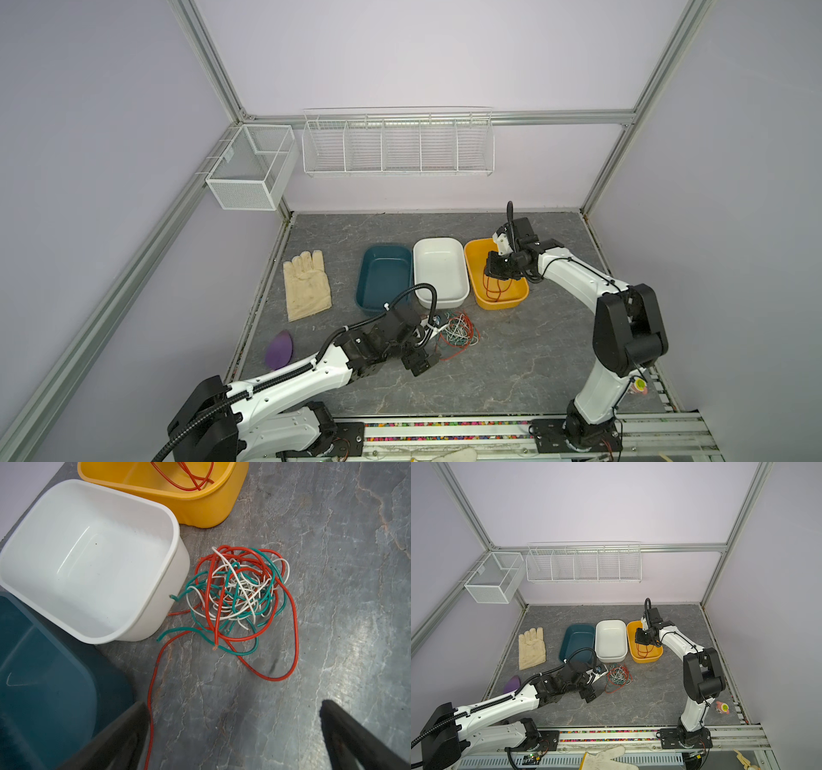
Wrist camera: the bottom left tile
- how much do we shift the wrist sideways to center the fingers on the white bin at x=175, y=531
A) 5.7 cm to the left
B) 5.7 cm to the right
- A) 5.7 cm to the left
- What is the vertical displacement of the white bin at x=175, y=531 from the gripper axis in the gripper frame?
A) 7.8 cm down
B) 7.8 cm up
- B) 7.8 cm up
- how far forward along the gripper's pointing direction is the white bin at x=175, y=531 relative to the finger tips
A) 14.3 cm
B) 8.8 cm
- A) 14.3 cm
